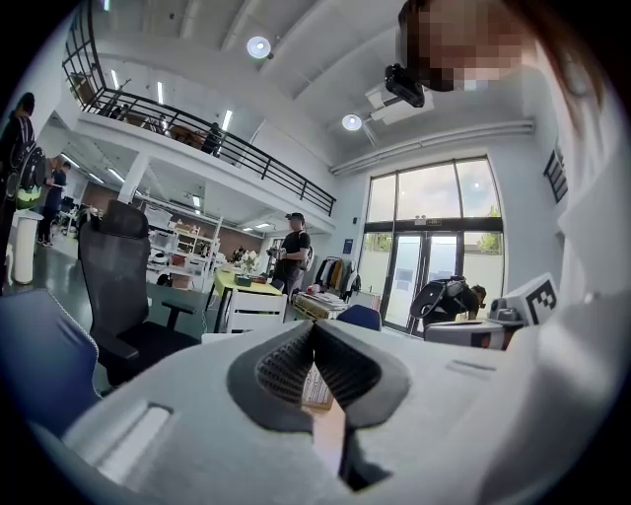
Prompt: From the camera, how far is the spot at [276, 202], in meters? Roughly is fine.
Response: 3.59m from the camera.

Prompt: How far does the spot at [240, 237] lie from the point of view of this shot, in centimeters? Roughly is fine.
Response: It's 749cm away.

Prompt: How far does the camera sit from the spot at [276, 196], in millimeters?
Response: Approximately 3567mm.

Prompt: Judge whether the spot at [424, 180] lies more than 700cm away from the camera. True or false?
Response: false

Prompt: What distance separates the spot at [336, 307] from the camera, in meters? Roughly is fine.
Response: 2.95m, roughly.

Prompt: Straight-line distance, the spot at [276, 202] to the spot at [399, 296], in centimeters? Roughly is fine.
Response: The distance is about 385cm.

